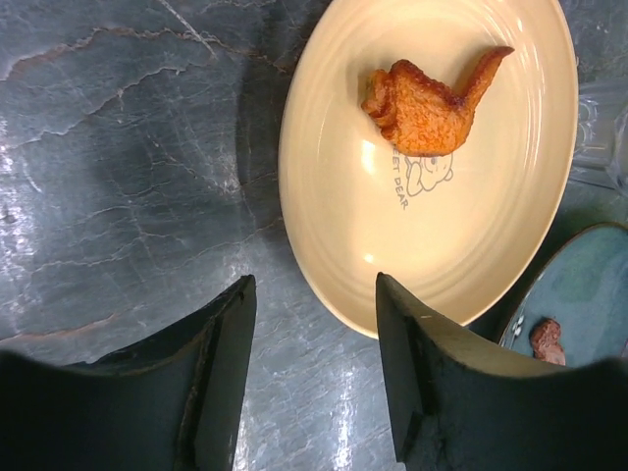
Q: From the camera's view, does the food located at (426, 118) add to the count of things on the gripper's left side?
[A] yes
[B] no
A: B
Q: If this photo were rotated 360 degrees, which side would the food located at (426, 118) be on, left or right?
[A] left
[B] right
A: B
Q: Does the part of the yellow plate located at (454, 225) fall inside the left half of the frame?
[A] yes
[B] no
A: B
